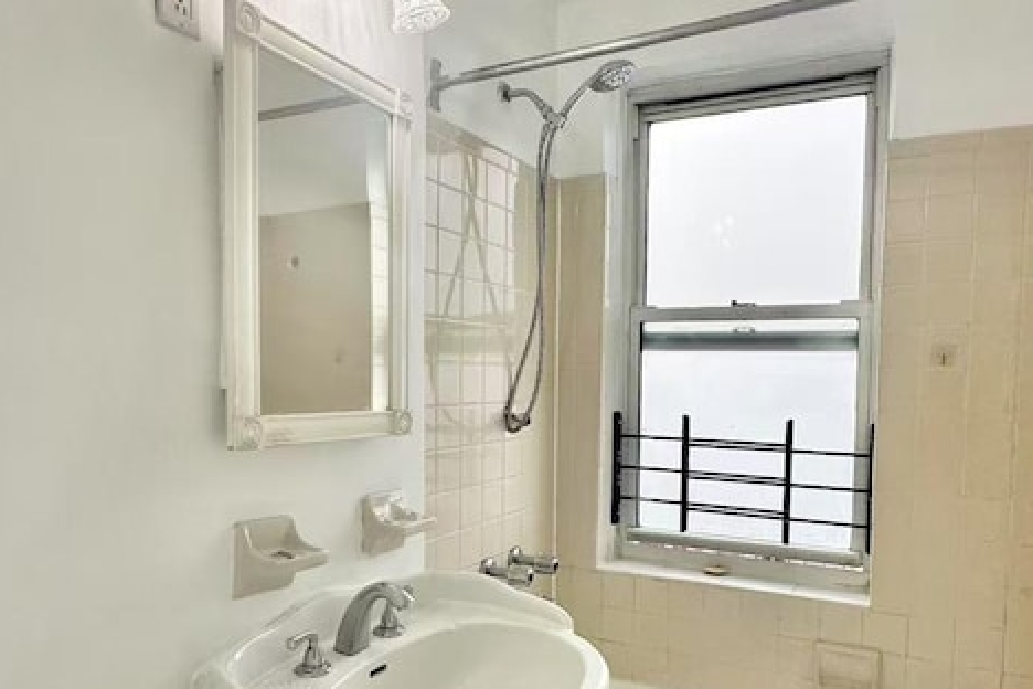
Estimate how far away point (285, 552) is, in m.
1.149
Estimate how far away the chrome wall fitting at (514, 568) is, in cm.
192.1
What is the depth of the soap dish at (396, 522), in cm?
140.2
